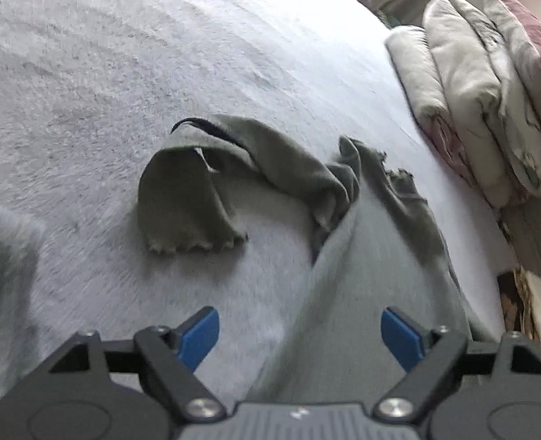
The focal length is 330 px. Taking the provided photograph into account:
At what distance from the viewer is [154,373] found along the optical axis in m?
0.07

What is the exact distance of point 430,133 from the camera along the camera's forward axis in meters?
0.74

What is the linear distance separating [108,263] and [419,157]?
23.96 inches

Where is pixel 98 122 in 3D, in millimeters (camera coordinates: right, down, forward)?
(-137, -77, 227)

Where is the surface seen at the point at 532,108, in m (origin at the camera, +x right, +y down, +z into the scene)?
(0.640, -0.290, 0.589)

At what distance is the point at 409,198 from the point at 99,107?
1.283 feet

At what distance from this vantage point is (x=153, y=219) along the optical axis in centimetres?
21.6

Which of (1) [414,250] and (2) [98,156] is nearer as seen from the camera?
(2) [98,156]

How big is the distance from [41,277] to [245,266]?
148 mm

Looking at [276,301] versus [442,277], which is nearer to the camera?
[276,301]

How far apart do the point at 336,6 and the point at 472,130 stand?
602mm

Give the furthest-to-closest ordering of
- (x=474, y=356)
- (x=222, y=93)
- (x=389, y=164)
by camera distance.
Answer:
(x=389, y=164), (x=222, y=93), (x=474, y=356)

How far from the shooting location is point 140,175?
0.23 m

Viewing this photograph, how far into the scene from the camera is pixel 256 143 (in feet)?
0.91

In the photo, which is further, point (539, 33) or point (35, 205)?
point (539, 33)

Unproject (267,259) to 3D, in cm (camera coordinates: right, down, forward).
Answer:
(-0.3, 3.2, 26.5)

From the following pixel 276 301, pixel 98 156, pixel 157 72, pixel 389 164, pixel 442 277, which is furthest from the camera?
pixel 389 164

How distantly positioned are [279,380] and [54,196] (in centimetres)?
19.8

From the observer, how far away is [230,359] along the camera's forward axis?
205 mm

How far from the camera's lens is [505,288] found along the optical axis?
0.58 m

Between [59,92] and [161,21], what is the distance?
18.2cm

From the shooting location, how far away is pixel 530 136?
0.62 metres

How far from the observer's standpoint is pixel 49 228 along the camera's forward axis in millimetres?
172
